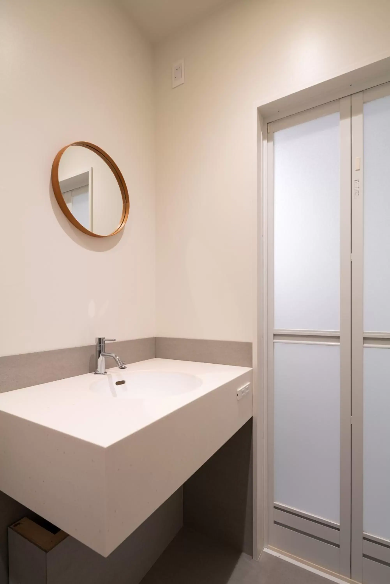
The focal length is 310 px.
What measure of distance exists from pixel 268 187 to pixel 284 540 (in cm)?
165

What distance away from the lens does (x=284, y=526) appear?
4.73 feet

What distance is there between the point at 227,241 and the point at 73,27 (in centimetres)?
109

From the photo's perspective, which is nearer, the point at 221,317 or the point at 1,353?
the point at 1,353

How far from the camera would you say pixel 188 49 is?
5.42ft

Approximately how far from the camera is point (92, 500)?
0.62 metres

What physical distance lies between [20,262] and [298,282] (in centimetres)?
114

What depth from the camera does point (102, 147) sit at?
142 centimetres

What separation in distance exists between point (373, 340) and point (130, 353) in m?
1.08

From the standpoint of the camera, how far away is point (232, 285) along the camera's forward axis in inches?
58.8

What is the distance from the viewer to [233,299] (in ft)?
4.89

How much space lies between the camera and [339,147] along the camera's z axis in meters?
1.36

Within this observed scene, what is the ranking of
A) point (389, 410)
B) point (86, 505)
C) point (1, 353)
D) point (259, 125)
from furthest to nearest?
point (259, 125)
point (389, 410)
point (1, 353)
point (86, 505)

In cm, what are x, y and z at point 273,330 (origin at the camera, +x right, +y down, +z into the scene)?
(38, 18, 149)

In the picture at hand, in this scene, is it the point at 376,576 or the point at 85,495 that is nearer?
the point at 85,495

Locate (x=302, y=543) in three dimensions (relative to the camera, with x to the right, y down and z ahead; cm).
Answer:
(48, 112, 140)

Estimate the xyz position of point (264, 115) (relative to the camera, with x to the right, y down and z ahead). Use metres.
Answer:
(0.33, -0.85, 1.51)

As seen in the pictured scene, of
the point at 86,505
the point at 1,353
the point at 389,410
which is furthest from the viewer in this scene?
the point at 389,410

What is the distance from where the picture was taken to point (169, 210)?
1703mm

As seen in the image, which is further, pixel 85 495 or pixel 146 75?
pixel 146 75

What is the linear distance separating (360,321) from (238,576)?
3.90 feet

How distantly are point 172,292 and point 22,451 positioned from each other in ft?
3.38

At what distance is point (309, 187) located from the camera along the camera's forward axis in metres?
1.43
